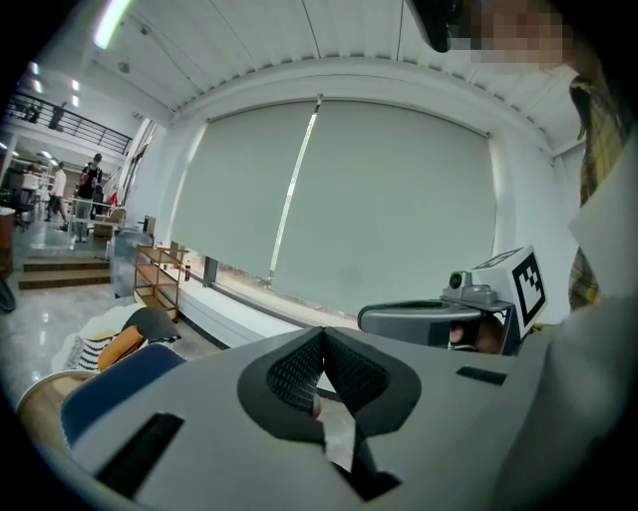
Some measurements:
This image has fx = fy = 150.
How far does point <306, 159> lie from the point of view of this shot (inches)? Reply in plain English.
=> I'd estimate 45.5 inches.
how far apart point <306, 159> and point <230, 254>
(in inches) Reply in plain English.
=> That's roughly 42.9 inches.
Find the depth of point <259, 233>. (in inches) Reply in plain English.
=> I'd estimate 48.3 inches.
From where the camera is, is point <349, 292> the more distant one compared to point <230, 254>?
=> no
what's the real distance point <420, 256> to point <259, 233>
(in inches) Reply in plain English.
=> That's roughly 49.9 inches.
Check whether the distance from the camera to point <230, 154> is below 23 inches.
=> no
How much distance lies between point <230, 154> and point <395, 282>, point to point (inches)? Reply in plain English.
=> Approximately 80.5 inches.
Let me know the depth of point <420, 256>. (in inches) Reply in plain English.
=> Looks like 37.4 inches.
